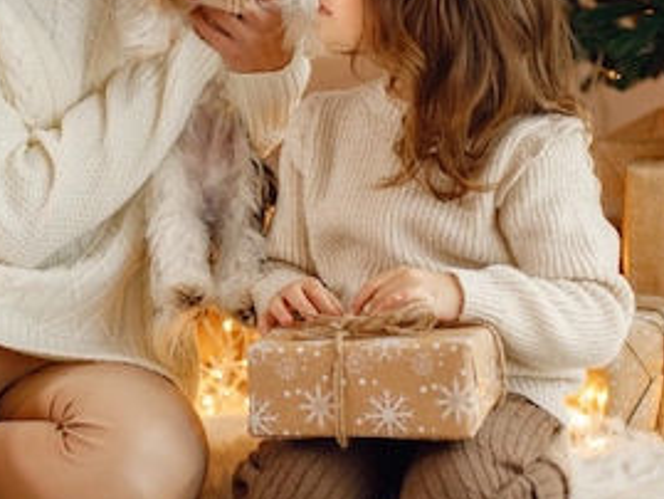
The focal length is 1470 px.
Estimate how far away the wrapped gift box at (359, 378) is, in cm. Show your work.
Edge pixels: (248, 388), (504, 383)
Real size: about 29.7 cm
Size in the image = sqrt((504 - 248)^2 + (388 - 383)^2) = 256 px
Distance = focal length * real size / size in the image = 1470 * 29.7 / 256 = 170.5 cm
